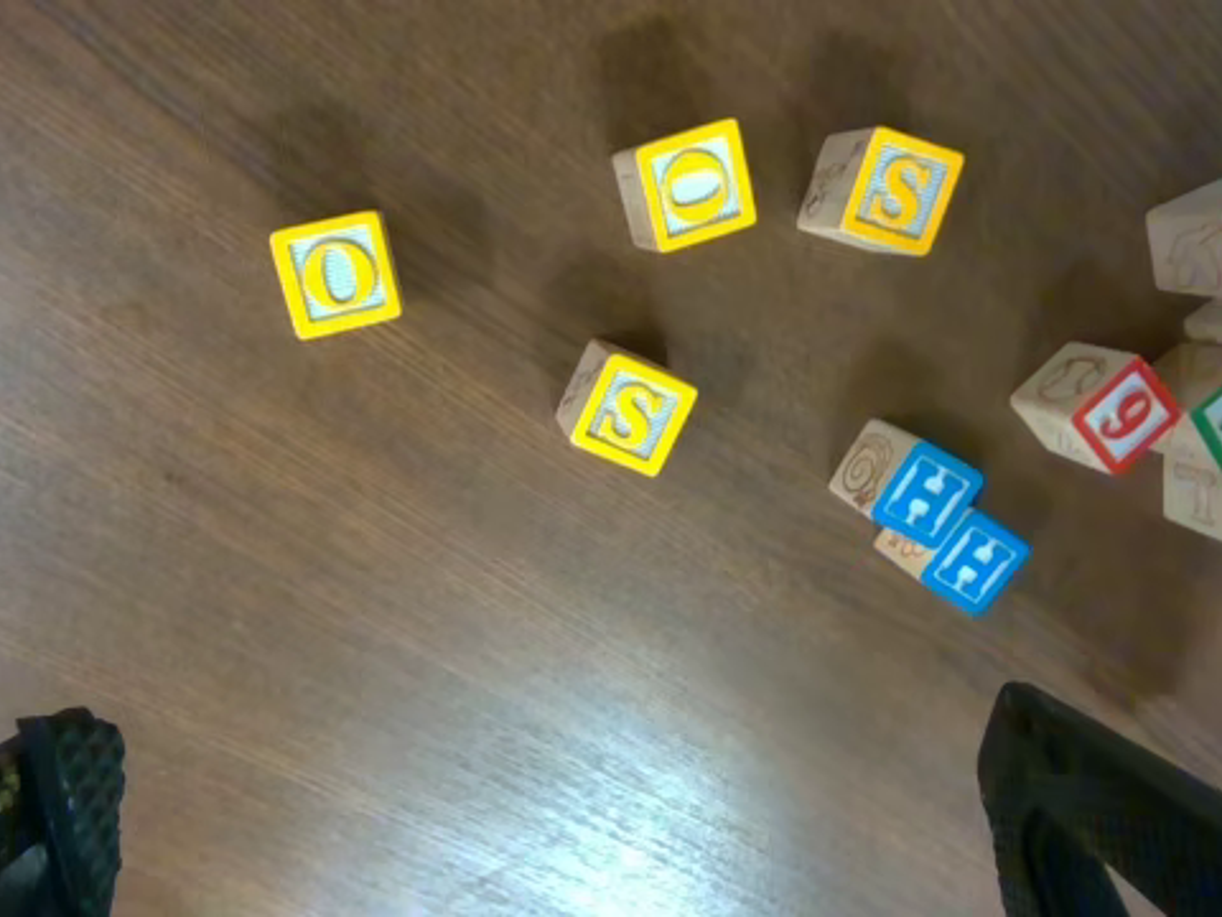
For the yellow cube at (334, 266), the width is 3.0 cm.
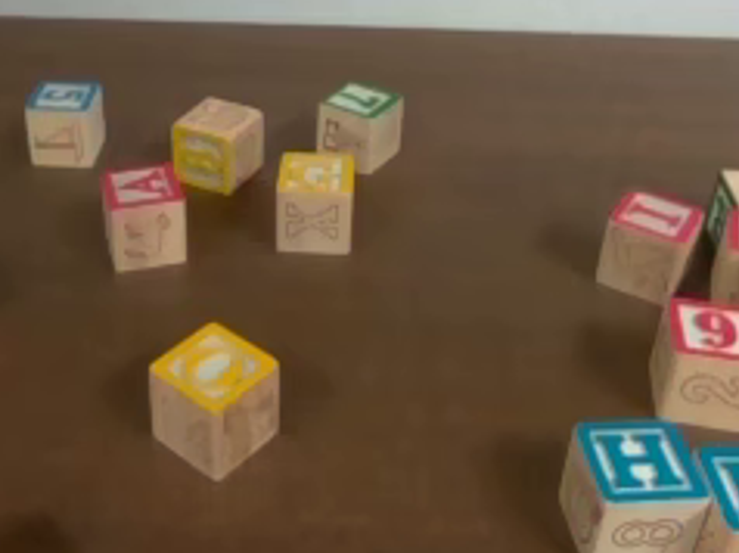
For the yellow-faced wooden cube at (222, 128), the width is 4.3 cm.
